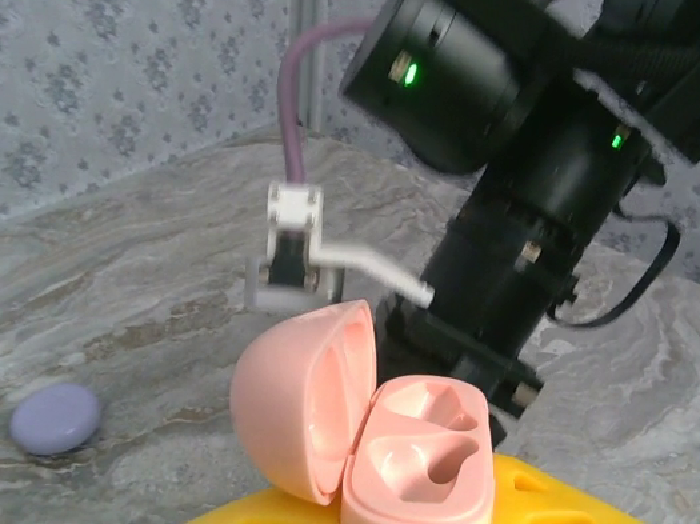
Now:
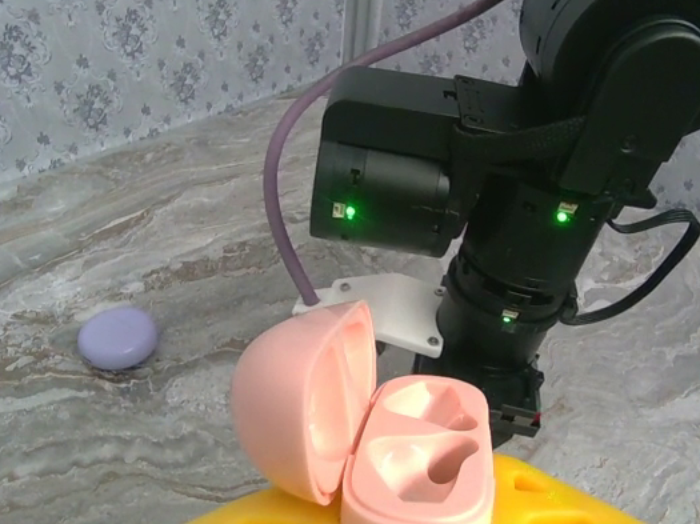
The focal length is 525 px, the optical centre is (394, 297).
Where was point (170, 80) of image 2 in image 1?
[108, 134]
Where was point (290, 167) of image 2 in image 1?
[237, 218]
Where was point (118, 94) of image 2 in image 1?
[52, 150]
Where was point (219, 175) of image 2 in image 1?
[163, 230]
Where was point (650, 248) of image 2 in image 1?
[599, 283]
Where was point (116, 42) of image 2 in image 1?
[49, 98]
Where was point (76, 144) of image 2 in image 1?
[7, 204]
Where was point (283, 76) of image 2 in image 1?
[227, 124]
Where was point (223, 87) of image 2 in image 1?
[165, 138]
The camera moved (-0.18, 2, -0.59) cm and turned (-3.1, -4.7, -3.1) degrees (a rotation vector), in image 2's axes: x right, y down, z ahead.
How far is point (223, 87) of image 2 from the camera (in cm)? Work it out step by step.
Same point in image 1: (165, 138)
Lens distortion: small
With the camera's turn undone = (165, 138) rotated by (3.1, 4.7, 3.1) degrees = (220, 101)
Parallax in y = 101 - 87 = 14 px
Pixels from centre = 101 - 297 = -196 px
Depth = (focal length × move down - pixels from centre × move ahead) / parallax = (525 × 2 - (-196) × (-0.59)) / 14 = (1050 - 115.64) / 14 = 934.36 / 14 = 66.7 cm
